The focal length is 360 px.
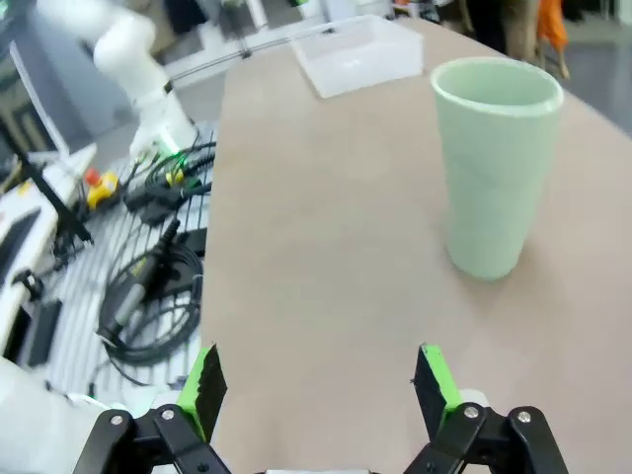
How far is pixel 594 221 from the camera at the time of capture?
0.945 feet

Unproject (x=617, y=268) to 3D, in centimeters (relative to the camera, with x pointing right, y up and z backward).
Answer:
(27.6, -1.6, -24.9)

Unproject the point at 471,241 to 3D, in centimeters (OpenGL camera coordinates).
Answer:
(11.7, 0.7, -25.9)

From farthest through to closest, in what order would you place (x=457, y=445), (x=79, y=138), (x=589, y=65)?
(x=79, y=138)
(x=589, y=65)
(x=457, y=445)

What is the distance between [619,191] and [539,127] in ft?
0.844

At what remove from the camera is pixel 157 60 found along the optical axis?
3.382 m

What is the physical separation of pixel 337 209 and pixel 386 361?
0.180 meters

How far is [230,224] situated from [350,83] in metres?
0.345

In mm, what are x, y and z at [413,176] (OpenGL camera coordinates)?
(107, 84, -391)

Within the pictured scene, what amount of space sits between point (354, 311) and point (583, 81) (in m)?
3.047

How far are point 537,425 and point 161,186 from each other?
0.806 metres

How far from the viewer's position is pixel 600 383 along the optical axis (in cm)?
19.5

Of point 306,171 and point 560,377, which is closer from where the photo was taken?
point 560,377

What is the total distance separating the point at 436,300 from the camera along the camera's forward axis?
0.281 meters

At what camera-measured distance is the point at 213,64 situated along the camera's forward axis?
11.731 feet

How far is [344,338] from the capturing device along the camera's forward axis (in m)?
0.279

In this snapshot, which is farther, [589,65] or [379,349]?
[589,65]

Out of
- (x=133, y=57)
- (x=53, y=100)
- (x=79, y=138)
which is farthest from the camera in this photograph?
(x=79, y=138)

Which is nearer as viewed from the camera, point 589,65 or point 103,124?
point 589,65

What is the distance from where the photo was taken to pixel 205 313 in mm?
327

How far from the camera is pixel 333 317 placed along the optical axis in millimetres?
294

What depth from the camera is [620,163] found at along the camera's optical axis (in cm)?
32.8

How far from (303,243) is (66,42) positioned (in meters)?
4.313
